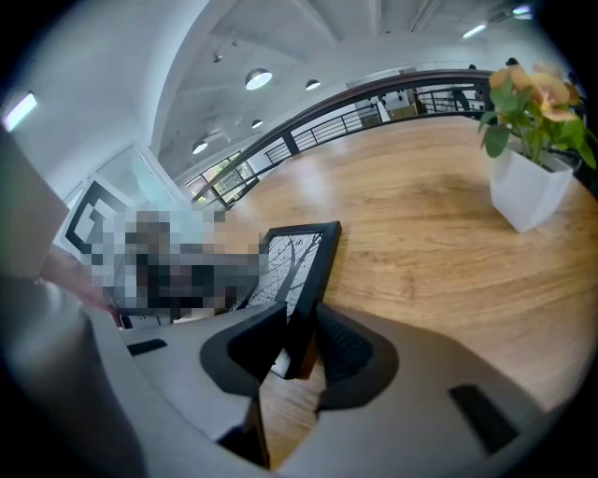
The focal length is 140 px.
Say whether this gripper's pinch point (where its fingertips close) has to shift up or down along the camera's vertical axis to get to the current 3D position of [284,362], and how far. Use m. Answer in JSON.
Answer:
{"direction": "down", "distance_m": 0.051}

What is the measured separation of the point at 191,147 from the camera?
318.4 cm

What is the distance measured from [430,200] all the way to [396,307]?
0.437 ft

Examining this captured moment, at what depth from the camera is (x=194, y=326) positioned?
58 millimetres

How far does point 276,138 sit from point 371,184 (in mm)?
960

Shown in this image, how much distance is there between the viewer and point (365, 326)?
2.66 inches

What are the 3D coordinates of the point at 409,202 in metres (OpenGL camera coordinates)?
(0.131, 0.040, -0.142)

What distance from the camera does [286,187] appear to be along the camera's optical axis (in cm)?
38.8

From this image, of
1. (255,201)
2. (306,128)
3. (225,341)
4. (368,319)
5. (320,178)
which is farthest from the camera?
(306,128)

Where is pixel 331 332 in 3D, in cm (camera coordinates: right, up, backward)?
(2.1, -6.5, -8.2)

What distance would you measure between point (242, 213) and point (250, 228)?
14.1cm

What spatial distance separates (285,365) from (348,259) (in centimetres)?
10.9

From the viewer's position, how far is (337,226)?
0.159 m

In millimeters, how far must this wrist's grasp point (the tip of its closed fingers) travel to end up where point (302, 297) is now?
16

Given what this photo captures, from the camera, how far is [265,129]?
5.088 m

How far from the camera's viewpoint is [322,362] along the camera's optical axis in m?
0.083

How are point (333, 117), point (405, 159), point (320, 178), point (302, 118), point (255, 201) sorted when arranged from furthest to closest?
1. point (333, 117)
2. point (302, 118)
3. point (255, 201)
4. point (320, 178)
5. point (405, 159)

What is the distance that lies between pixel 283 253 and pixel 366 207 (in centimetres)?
12.1

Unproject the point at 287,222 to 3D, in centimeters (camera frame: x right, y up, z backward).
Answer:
(-2.2, 2.2, -23.7)

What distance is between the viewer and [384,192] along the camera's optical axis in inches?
6.92

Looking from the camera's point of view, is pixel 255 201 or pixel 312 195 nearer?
pixel 312 195

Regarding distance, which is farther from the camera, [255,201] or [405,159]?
[255,201]

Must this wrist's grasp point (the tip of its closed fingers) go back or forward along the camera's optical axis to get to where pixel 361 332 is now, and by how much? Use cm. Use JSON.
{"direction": "back", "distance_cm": 4.5}

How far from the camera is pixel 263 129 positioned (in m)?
5.102

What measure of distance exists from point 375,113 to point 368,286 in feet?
19.456

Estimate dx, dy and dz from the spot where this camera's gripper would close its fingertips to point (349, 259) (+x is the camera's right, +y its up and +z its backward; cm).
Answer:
(5.5, 3.0, -2.4)
